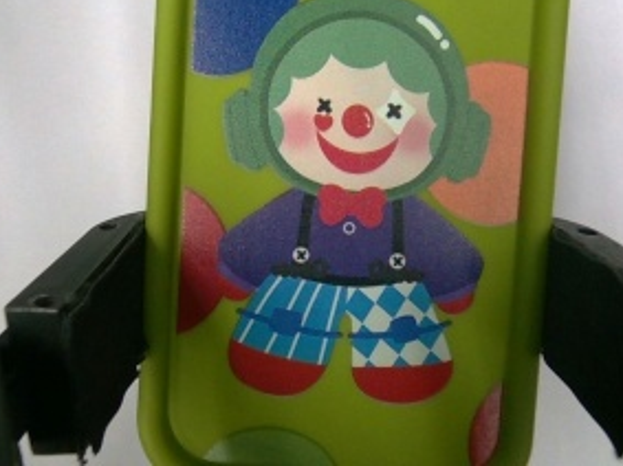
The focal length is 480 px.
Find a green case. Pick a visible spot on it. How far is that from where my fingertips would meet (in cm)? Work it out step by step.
Where the fingertips would meet: at (329, 230), depth ≈ 11.2 cm
Green case: at (353, 203), depth ≈ 7.7 cm
Forward = object depth − fingertip depth = 7.7 − 11.2 = -3.5 cm
Right of the fingertips ≈ 0.1 cm
Down from the fingertips ≈ -0.6 cm
Straight-line distance = √(forward² + right² + down²) = √((-3.5)² + 0.1² + (-0.6)²) = 3.6 cm
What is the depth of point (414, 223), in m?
0.077
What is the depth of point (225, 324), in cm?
7.8
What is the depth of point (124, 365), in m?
0.073
